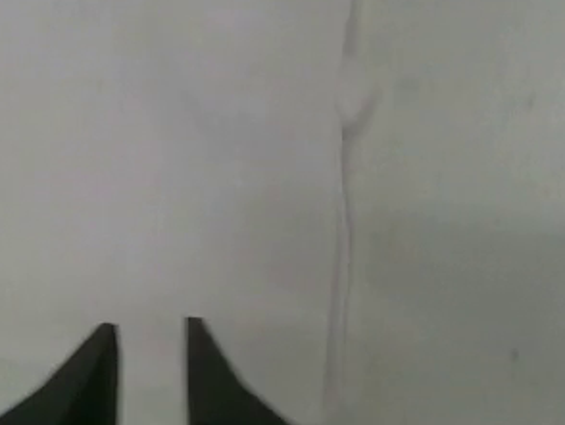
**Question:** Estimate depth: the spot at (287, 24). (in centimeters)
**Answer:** 23.3

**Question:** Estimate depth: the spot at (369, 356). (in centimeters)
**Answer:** 22.4

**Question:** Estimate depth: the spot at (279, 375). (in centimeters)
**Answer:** 23.4

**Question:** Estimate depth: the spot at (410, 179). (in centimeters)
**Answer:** 22.0

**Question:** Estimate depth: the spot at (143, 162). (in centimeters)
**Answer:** 25.1

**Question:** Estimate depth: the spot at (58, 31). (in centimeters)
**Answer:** 26.4

